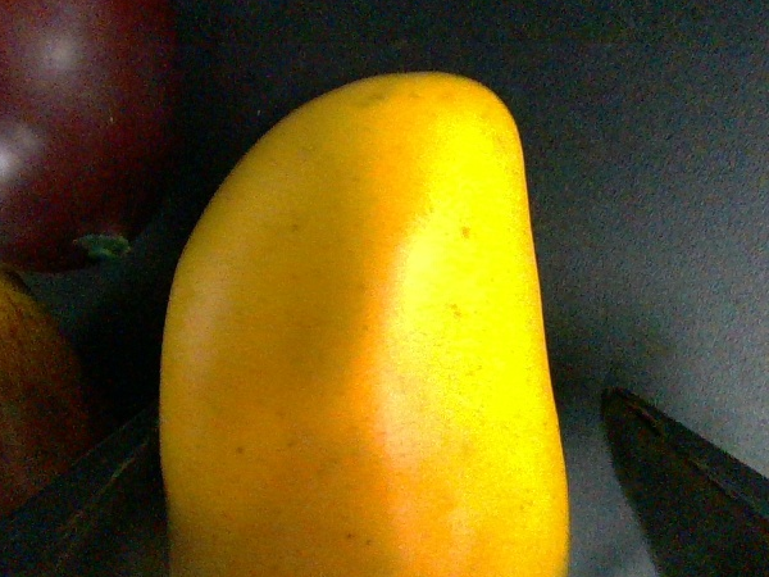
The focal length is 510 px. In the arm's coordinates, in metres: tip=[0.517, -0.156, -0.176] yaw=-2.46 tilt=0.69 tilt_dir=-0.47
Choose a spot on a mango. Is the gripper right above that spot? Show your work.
Mango: at (359, 348)
Going straight down, the gripper lands at: (399, 404)
Error right in the image ≈ 0.005 m (as if seen from straight overhead; perspective puts the point's pixel left of the landing spot)
Error up in the image ≈ 0.011 m
Image right, in the arm's axes = (cos(yaw), sin(yaw)) = (cos(-2.46), sin(-2.46)) = (-0.777, -0.630)
Image up, in the arm's axes = (-sin(yaw), cos(yaw)) = (0.630, -0.777)
Move = error right × image right + error up × image up = 0.005 × (-0.777, -0.630) + 0.011 × (0.630, -0.777) = (0.003, -0.012) m
Target = tip + move = (0.517, -0.156) + (0.003, -0.012) = (0.520, -0.168) m
Distance to move = √(0.003² + (-0.012)²) = 0.012 m
Lined up (within 0.02 m)? 0.012 < 0.02, so yes
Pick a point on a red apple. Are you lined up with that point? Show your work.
Red apple: at (53, 105)
Going straight down, the gripper lands at: (399, 404)
Error right in the image ≈ -0.037 m
Error up in the image ≈ 0.044 m
Image right, in the arm's axes = (cos(yaw), sin(yaw)) = (cos(-2.46), sin(-2.46)) = (-0.777, -0.630)
Image up, in the arm's axes = (-sin(yaw), cos(yaw)) = (0.630, -0.777)
Move = error right × image right + error up × image up = -0.037 × (-0.777, -0.630) + 0.044 × (0.630, -0.777) = (0.056, -0.011) m
Target = tip + move = (0.517, -0.156) + (0.056, -0.011) = (0.573, -0.167) m
Distance to move = √(0.056² + (-0.011)²) = 0.057 m
Lined up (within 0.02 m)? 0.057 ≥ 0.02, so no
